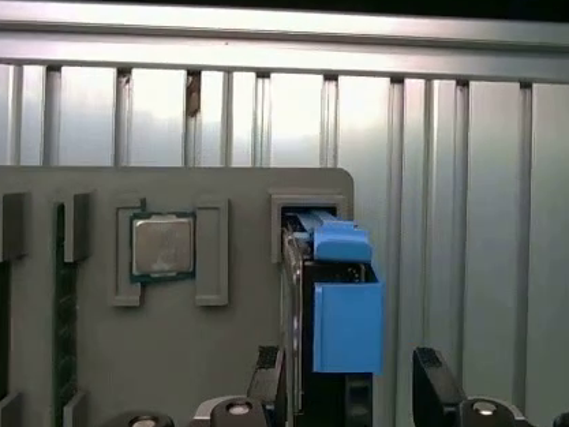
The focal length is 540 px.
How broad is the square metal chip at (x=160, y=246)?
about 32 millimetres

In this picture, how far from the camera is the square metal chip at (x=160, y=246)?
about 295 millimetres

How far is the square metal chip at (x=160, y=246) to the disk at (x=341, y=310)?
about 166 millimetres

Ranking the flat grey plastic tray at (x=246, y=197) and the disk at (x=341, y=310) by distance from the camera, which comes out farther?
the flat grey plastic tray

